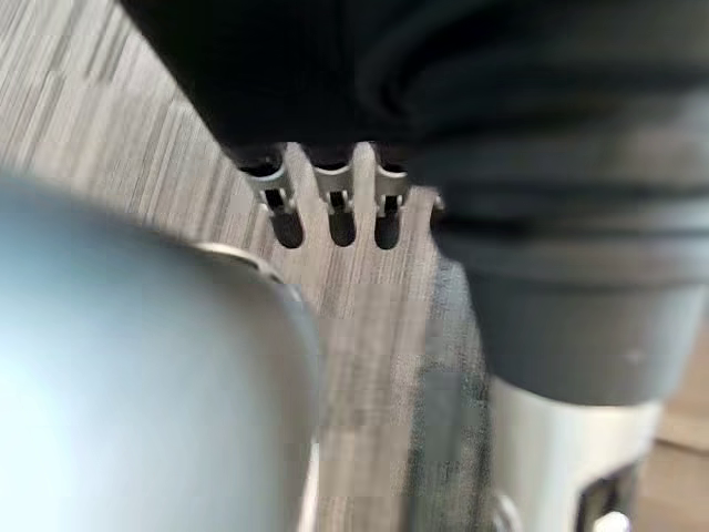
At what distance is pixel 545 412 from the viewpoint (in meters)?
0.062

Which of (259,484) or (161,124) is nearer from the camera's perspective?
(259,484)

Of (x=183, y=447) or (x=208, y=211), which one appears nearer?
(x=183, y=447)

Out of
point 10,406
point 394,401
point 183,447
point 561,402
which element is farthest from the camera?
point 394,401

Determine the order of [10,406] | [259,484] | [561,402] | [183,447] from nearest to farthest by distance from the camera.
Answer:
[561,402], [10,406], [183,447], [259,484]

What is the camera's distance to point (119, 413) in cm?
10.0

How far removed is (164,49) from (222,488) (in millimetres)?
133

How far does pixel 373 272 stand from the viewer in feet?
1.887

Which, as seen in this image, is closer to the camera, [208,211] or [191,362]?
[191,362]

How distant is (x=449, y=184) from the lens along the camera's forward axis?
0.062m

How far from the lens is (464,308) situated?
58.3 cm

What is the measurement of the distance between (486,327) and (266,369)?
0.107 meters

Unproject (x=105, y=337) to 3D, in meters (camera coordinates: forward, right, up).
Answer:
(0.103, -0.079, -0.019)

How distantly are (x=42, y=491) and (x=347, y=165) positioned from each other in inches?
5.66

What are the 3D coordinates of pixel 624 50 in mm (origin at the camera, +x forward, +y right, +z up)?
(41, 33, 28)

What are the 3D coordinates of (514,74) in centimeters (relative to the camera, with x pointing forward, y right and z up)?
(4.8, 2.2, 2.9)

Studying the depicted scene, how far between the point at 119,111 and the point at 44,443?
25.95 inches

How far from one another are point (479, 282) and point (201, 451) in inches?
4.40

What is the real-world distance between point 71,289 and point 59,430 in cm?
3.9

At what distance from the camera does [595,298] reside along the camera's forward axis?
5.3 cm

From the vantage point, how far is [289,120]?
0.078 metres

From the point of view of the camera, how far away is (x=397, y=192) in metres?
0.156

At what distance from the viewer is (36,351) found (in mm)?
91
